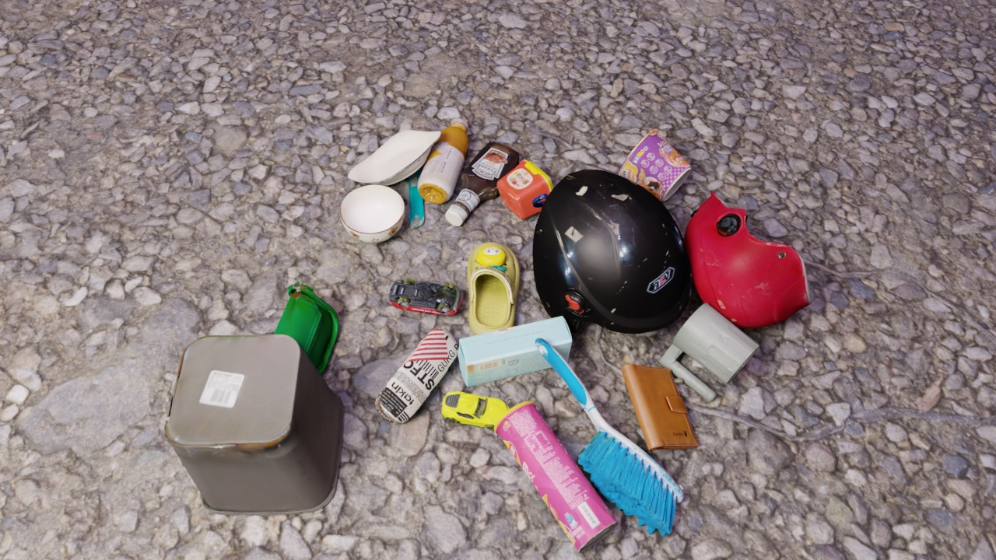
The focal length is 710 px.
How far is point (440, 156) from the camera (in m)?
1.32
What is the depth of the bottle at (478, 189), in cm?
133.6
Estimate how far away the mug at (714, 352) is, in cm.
111.1
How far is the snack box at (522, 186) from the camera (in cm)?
130.3
